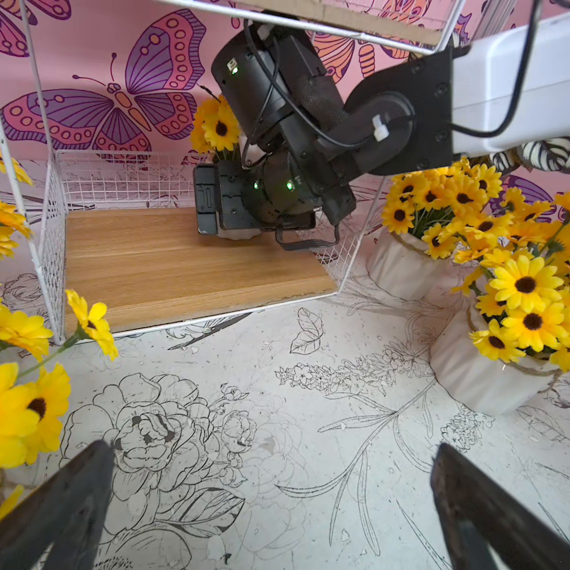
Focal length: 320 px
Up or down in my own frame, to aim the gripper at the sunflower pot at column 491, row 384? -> down
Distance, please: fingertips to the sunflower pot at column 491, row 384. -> 277 millimetres
